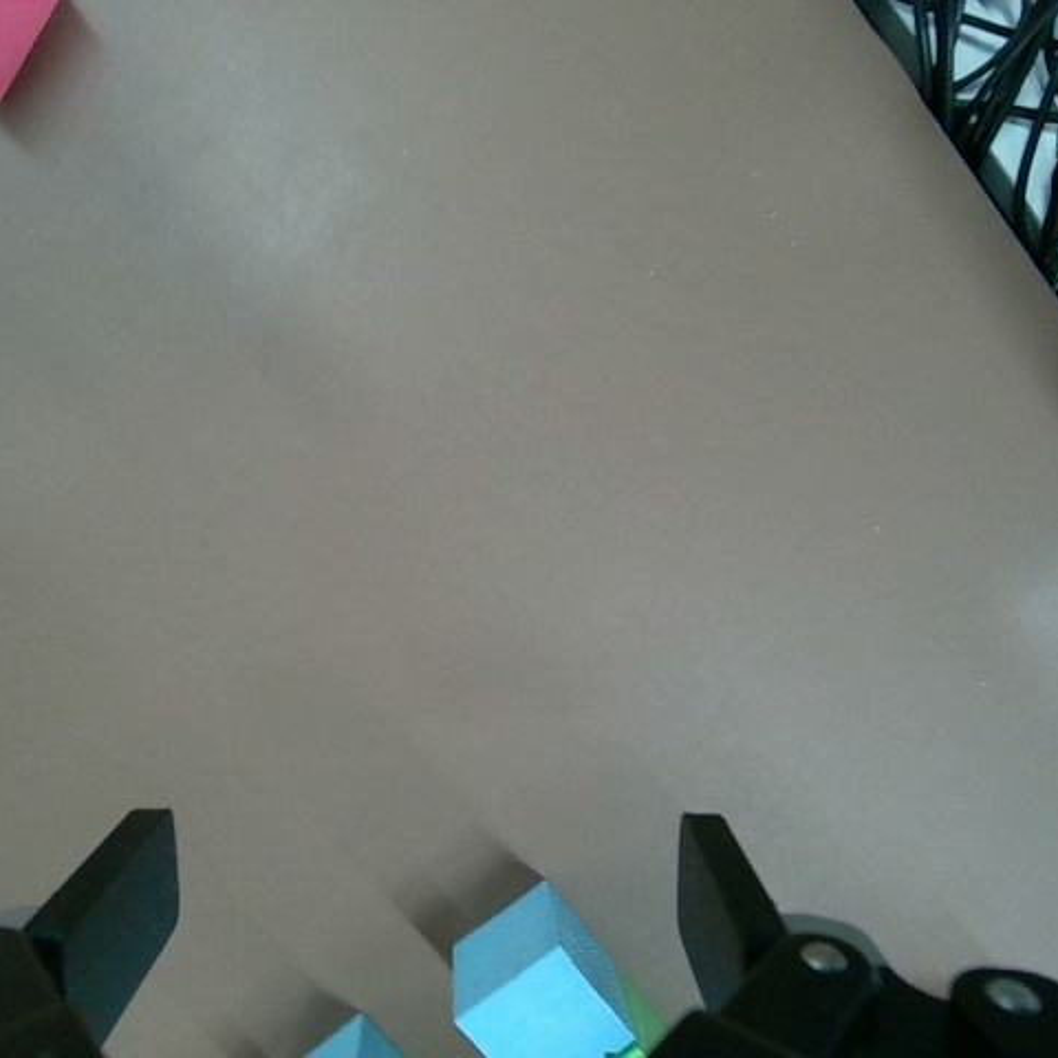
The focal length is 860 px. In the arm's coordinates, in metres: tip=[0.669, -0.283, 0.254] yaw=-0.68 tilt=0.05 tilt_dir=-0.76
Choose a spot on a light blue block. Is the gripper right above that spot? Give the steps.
Light blue block: at (541, 992)
Going straight down, the gripper lands at: (435, 616)
Gap right in the image ≈ 0.044 m
Gap up in the image ≈ -0.163 m
Image right, in the arm's axes = (cos(yaw), sin(yaw)) = (cos(-0.68), sin(-0.68)) = (0.778, -0.629)
Image up, in the arm's axes = (-sin(yaw), cos(yaw)) = (0.629, 0.778)
Move = gap right × image right + gap up × image up = 0.044 × (0.778, -0.629) + (-0.163) × (0.629, 0.778) = (-0.068, -0.154) m
Goal = tip + move = (0.669, -0.283) + (-0.068, -0.154) = (0.601, -0.437) m
Length of the move = √((-0.068)² + (-0.154)²) = 0.168 m
Lined up (within 0.02 m)? 0.168 ≥ 0.02, so no
